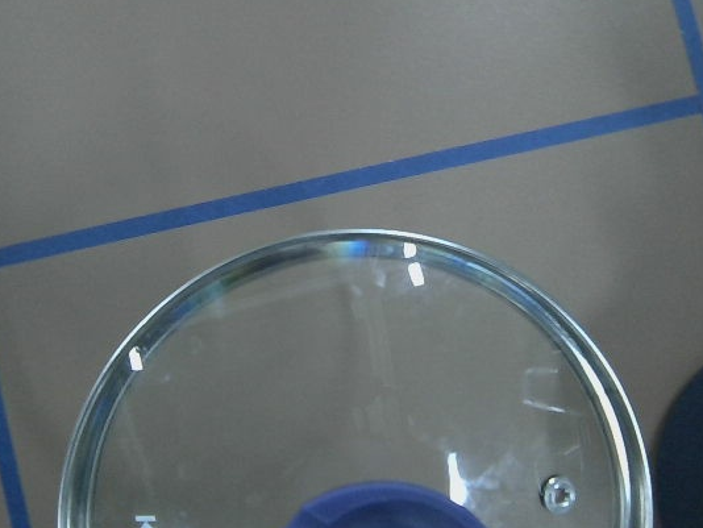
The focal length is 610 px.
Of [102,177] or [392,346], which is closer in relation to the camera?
[392,346]

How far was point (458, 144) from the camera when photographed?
0.326 meters

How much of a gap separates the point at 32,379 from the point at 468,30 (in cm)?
29.3

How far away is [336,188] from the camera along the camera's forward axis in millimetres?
322

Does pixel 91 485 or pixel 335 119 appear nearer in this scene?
pixel 91 485

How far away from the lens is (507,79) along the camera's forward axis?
328 millimetres

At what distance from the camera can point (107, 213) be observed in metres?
0.316

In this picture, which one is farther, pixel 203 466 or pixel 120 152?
pixel 120 152

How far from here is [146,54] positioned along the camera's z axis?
1.046 feet

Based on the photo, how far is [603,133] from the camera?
330mm

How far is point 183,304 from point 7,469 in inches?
6.62

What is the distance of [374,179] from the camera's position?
0.323m

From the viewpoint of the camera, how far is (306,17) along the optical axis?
32.3cm

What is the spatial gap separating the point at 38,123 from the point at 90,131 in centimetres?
2.7

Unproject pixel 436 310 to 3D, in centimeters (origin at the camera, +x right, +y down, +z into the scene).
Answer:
(3.6, 2.0, 26.3)

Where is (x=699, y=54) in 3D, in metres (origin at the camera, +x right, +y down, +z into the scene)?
(0.185, -0.112, 0.333)

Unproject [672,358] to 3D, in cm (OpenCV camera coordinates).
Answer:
(16.9, 5.0, 32.8)

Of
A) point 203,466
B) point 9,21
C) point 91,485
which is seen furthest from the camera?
point 9,21

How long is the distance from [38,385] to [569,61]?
1.073 ft

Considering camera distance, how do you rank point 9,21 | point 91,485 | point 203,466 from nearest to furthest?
point 91,485 → point 203,466 → point 9,21

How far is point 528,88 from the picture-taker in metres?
0.328

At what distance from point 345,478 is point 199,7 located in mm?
248

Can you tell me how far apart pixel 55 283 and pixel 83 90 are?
0.103 m
